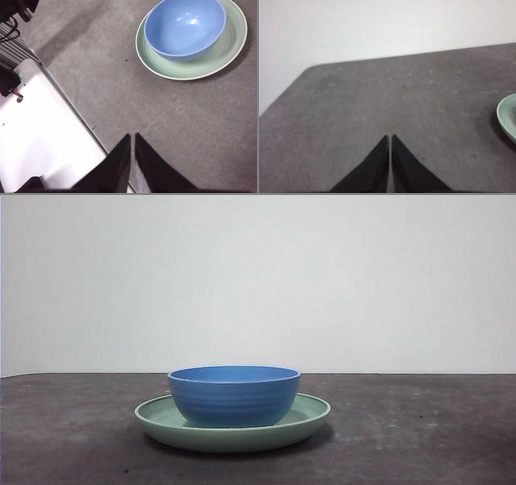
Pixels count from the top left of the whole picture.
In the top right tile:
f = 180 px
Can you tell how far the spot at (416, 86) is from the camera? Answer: 0.473m
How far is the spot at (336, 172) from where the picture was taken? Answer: 0.262m
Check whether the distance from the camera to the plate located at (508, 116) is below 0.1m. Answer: nope
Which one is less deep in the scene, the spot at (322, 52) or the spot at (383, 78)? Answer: the spot at (383, 78)
